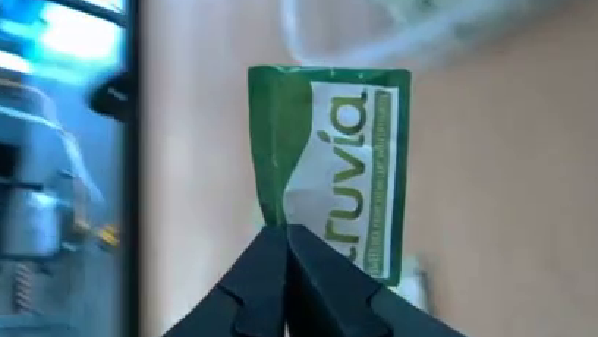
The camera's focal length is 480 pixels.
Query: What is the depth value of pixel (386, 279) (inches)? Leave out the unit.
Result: 4.8
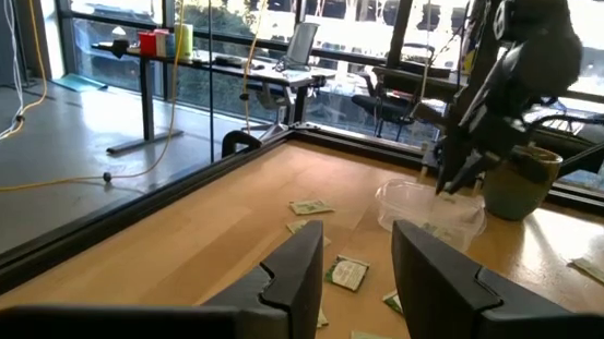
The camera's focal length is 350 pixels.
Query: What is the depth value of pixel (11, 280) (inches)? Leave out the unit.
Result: 12.8
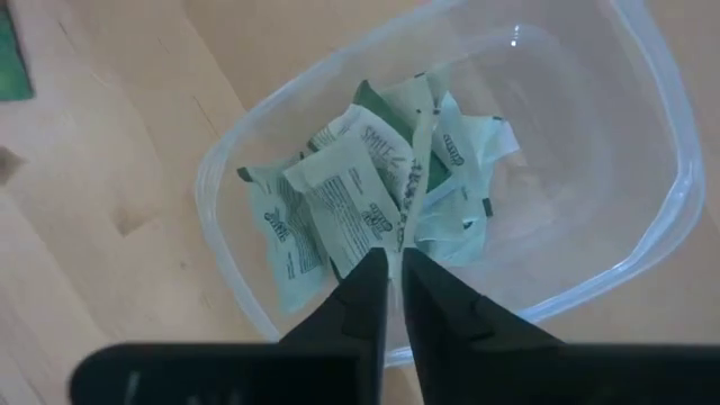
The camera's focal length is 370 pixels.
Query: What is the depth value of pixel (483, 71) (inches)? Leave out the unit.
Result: 5.7
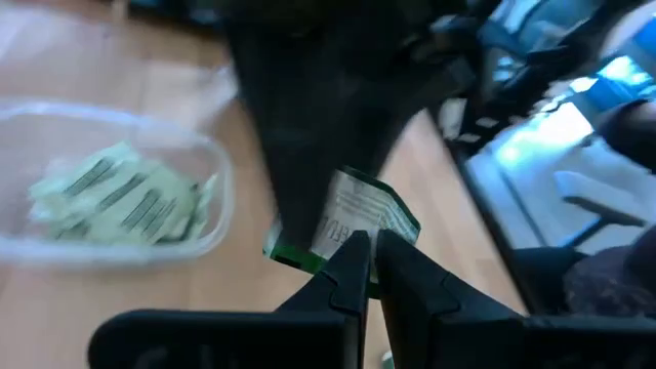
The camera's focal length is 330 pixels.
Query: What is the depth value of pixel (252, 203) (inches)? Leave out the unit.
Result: 11.1
